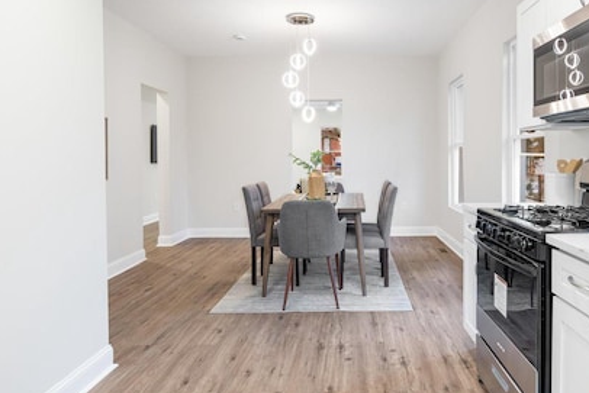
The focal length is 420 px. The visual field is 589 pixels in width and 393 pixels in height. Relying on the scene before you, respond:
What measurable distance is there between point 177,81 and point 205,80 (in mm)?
442

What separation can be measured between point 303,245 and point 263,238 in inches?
30.3

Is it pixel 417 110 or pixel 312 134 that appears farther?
pixel 312 134

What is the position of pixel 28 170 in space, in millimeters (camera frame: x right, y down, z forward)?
(-1153, -125, 2034)

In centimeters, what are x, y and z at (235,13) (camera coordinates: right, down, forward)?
(-59, -191, 438)

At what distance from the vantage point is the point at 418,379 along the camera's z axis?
2.28 meters

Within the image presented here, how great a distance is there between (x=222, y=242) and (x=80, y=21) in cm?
418

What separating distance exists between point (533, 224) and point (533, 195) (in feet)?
6.41

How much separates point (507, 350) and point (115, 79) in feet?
14.5

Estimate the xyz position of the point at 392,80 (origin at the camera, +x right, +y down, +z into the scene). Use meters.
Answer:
(1.49, -1.76, 6.09)

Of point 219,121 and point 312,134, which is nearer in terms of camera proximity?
point 219,121

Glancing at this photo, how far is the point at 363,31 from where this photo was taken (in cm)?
485

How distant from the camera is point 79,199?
7.79ft

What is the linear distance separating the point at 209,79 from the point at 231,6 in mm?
2351

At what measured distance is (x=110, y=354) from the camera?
8.77 ft

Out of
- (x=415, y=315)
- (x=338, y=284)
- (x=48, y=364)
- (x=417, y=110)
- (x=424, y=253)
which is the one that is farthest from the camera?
(x=417, y=110)

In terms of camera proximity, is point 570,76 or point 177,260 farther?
point 177,260

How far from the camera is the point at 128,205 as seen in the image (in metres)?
4.95

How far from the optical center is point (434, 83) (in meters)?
6.02

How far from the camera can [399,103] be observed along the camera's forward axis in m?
6.13

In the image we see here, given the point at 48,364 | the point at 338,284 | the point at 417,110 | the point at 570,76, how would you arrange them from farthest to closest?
the point at 417,110 > the point at 338,284 > the point at 48,364 > the point at 570,76

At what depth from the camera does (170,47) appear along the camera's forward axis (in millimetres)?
5850

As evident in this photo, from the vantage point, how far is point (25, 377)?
206 centimetres
